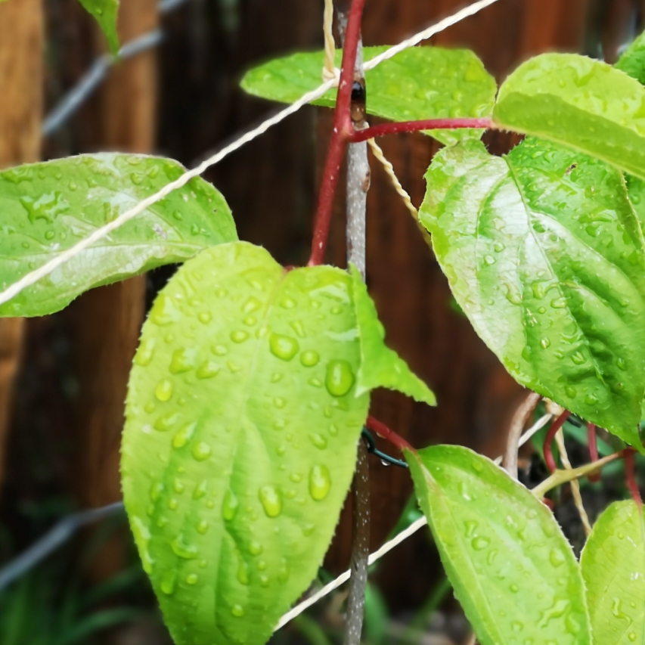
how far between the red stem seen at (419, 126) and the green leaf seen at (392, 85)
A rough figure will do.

Approximately 7 cm

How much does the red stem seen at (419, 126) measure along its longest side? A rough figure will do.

Approximately 4 cm

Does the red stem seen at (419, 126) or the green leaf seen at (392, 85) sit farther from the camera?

The green leaf

